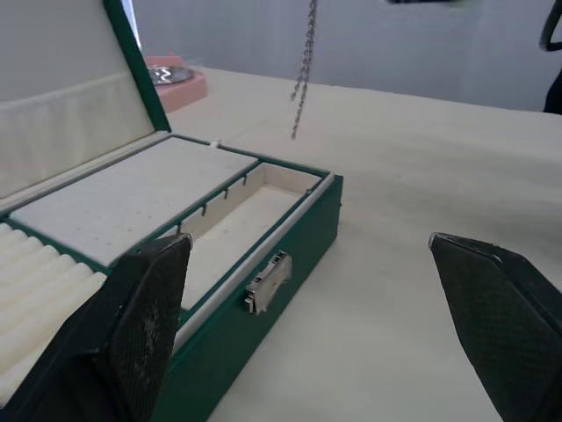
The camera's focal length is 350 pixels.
Input: In this photo, does point 99,265 lie less than 30 cm from the point the shot was taken from?
Output: yes
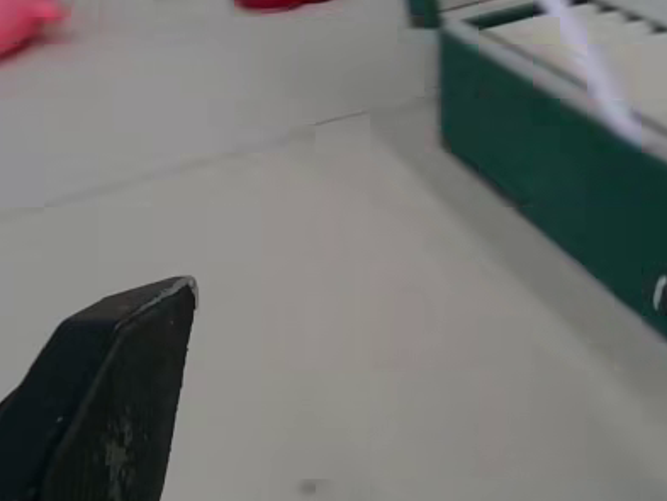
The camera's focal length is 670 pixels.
Input: In this photo, does point 588,174 lie less than 40 cm from the point the shot was taken from?
Output: yes
